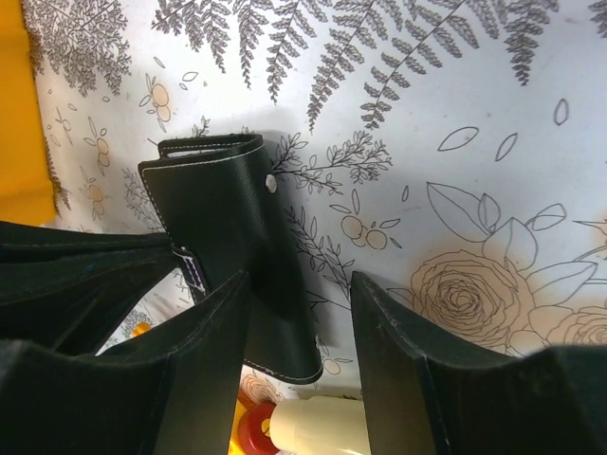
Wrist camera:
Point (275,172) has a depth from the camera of 0.151 m.
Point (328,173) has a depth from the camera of 0.139 m.
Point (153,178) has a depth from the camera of 0.150 m.
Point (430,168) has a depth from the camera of 0.119 m.
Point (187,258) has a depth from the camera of 0.167 m.
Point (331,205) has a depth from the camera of 0.144 m.
